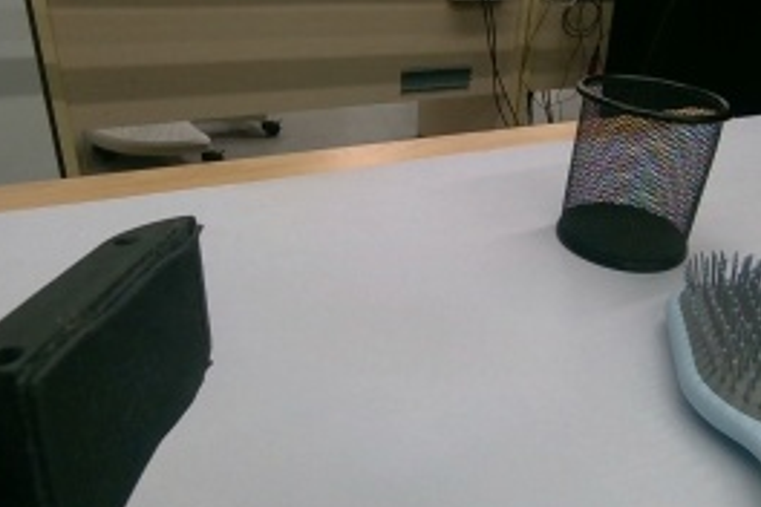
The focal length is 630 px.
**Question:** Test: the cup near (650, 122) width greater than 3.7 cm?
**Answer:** Yes.

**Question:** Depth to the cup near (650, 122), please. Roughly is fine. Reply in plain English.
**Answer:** It's roughly 33 cm from the lens.

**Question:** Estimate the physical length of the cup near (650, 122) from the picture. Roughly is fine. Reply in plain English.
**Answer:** About 12 cm.

